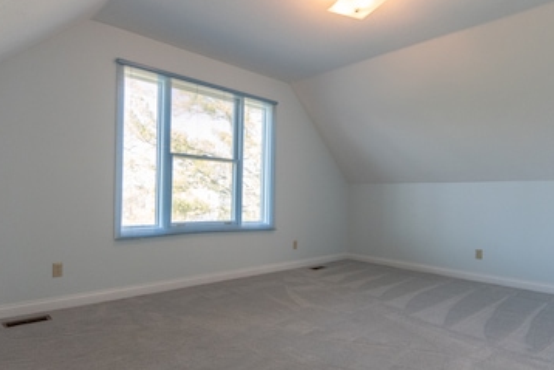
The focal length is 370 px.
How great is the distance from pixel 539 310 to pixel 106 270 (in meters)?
3.77

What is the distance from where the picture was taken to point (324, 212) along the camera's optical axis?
534cm

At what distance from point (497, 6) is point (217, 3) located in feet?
6.79

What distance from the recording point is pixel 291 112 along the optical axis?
489 centimetres

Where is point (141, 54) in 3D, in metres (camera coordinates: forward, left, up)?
(3.49, 1.26, 1.20)

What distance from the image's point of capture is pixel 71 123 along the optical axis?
3095 mm

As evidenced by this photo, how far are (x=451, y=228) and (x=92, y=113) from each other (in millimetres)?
4149

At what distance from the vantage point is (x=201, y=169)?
3978 mm

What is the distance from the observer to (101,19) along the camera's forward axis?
3195 millimetres

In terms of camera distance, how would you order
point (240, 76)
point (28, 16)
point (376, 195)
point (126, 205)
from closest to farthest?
point (28, 16) < point (126, 205) < point (240, 76) < point (376, 195)

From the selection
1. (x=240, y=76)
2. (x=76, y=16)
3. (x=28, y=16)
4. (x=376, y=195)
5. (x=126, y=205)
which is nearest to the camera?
(x=28, y=16)

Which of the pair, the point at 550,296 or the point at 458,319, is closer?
the point at 458,319

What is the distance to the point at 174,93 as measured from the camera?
3757mm

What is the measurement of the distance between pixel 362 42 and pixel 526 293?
2985mm

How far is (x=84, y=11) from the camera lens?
2827mm

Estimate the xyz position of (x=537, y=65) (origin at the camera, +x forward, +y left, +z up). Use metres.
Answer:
(3.12, -2.15, 0.98)

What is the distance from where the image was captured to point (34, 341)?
2.30 meters

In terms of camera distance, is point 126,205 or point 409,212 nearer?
point 126,205

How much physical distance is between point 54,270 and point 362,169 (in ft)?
12.9

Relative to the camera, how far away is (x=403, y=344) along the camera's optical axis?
238cm

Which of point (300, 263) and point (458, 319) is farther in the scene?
point (300, 263)

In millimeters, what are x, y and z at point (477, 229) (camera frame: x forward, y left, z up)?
(4392, -2357, -536)

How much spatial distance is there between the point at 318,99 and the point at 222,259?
91.0 inches
